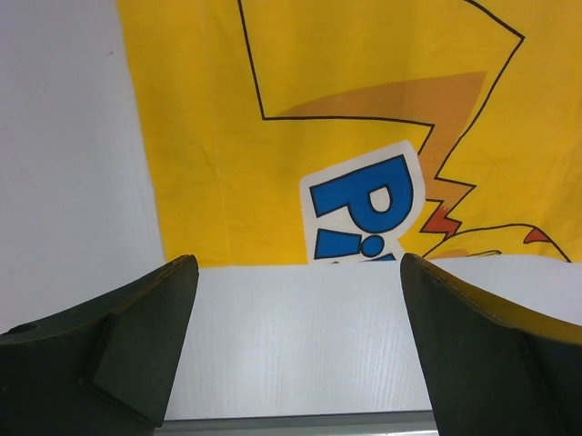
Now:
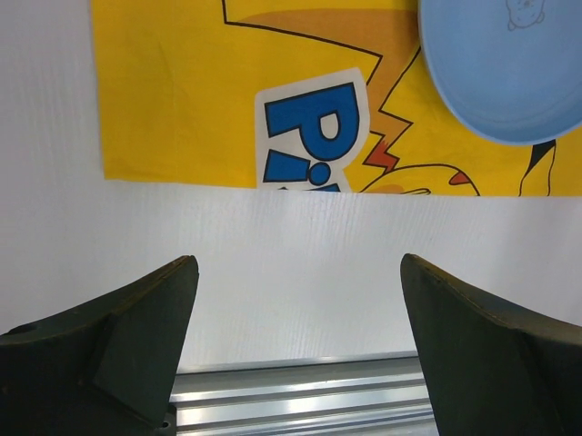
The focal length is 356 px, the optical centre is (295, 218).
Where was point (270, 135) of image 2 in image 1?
[318, 216]
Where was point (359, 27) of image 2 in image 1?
[407, 99]
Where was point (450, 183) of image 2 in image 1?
[525, 241]
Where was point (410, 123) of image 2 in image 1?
[473, 187]
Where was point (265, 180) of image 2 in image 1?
[315, 257]
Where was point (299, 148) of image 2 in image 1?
[349, 224]
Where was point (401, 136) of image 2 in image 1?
[463, 200]
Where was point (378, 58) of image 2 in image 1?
[430, 127]
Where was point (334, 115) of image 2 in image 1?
[384, 189]
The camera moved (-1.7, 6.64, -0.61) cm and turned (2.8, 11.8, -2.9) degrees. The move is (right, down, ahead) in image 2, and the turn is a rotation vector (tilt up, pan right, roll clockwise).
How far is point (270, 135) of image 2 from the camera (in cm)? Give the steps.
In image 1: (318, 216)
Lens distortion: small
Without the rotation = (318, 216) rotated by (-2.8, -11.8, 2.9) degrees = (244, 233)
Parallax in y = 233 - 135 = 98 px
Pixels from centre = 233 - 218 = 15 px
Depth = (focal length * move down - pixels from centre * move ahead) / parallax = (356 * 6.64 - 15 * (-0.61)) / 98 = (2363.84 - (-9.15)) / 98 = 2372.99 / 98 = 24.2 cm
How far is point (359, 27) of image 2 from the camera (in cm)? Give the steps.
In image 1: (407, 99)
Lens distortion: small
Without the rotation = (407, 99) rotated by (-2.8, -11.8, 2.9) degrees = (334, 126)
Parallax in y = 126 - 27 = 99 px
Pixels from centre = 126 - 218 = -92 px
Depth = (focal length * move down - pixels from centre * move ahead) / parallax = (356 * 6.64 - (-92) * (-0.61)) / 99 = (2363.84 - 56.12) / 99 = 2307.72 / 99 = 23.3 cm
